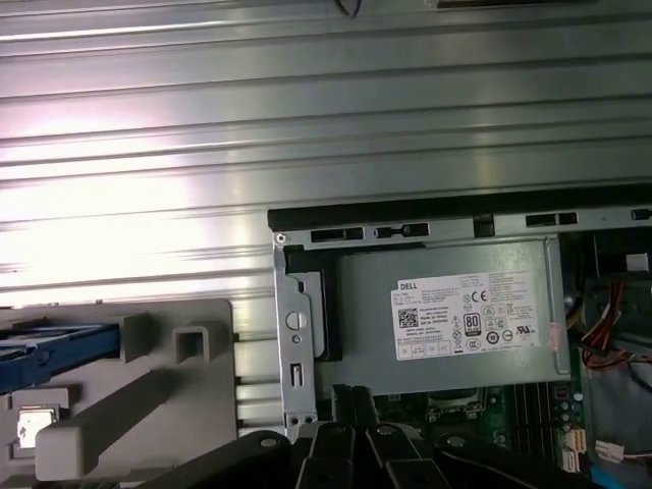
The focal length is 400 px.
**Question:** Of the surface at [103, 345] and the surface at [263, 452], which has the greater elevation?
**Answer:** the surface at [263, 452]

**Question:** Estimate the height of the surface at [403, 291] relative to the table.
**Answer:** 6.2 inches

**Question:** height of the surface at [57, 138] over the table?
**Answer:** 0.0 inches

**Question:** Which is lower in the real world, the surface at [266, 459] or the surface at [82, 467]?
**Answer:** the surface at [82, 467]

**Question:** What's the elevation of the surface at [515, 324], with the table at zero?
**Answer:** 6.2 inches

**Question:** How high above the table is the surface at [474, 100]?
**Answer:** 0.0 inches

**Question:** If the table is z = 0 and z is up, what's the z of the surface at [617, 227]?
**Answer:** 6.5 inches

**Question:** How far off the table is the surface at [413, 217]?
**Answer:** 6.6 inches

